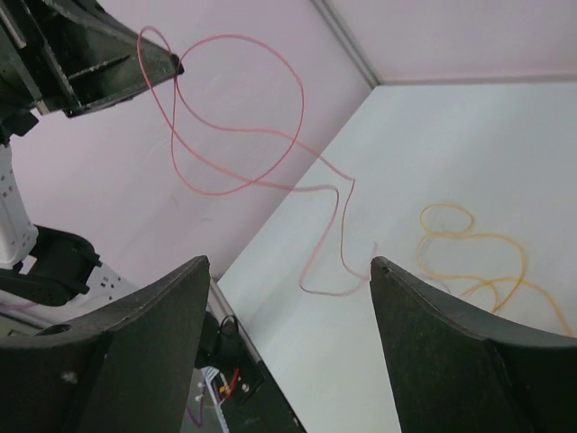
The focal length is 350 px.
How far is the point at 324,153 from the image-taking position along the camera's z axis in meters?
0.976

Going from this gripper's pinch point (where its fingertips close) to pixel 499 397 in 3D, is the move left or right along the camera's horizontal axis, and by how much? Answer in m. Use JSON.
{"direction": "right", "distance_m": 0.037}

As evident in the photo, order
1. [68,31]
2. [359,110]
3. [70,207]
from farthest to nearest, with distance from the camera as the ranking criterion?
1. [359,110]
2. [70,207]
3. [68,31]

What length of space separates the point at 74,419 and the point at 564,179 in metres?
0.605

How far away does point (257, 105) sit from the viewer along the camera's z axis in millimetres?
894

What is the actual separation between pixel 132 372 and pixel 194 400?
30.11 inches

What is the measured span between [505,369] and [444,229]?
560 mm

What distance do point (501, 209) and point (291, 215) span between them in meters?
0.490

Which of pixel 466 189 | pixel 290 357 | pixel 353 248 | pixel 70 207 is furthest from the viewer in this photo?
pixel 70 207

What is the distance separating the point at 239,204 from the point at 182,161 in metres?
0.187

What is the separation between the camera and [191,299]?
0.121m

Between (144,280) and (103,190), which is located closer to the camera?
(103,190)

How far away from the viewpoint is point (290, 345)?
648 mm

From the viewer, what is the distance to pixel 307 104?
3.125 feet

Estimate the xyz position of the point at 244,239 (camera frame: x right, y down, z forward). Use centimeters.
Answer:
(-13.4, 5.7, 98.7)

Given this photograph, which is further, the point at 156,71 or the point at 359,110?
the point at 359,110

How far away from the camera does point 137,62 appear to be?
25.0 centimetres

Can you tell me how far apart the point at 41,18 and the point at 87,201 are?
626mm

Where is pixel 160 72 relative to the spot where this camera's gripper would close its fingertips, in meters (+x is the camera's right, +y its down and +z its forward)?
(-0.093, -0.122, 0.101)

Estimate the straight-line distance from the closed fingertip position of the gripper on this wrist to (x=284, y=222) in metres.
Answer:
0.753

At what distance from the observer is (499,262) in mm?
480

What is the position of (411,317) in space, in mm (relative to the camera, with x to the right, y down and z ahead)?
(33, 27, 97)

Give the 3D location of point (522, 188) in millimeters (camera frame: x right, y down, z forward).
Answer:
(344, -46, 522)

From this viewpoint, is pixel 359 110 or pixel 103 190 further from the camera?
pixel 359 110

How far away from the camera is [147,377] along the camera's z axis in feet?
0.279

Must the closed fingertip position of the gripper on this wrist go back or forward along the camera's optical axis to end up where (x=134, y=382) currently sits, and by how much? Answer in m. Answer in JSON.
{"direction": "back", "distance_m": 0.071}

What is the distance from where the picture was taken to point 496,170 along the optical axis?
1.872 ft
